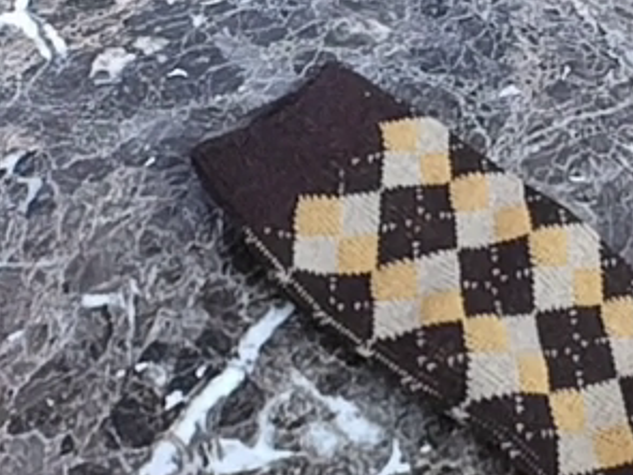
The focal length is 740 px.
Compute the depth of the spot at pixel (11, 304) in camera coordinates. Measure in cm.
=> 18.4 cm
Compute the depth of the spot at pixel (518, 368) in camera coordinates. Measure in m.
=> 0.180 m
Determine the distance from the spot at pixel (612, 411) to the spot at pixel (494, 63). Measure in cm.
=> 13.5 cm
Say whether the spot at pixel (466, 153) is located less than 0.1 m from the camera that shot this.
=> No
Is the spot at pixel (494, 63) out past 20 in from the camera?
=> No
